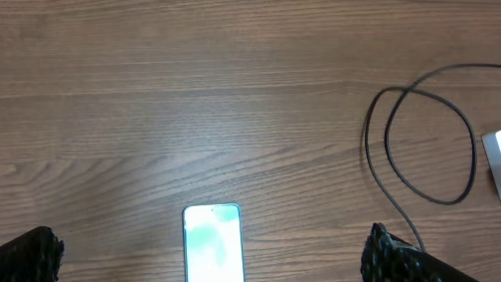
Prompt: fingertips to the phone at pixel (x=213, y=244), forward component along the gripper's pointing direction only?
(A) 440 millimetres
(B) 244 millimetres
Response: B

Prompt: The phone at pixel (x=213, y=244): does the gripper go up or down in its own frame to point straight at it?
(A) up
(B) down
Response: B

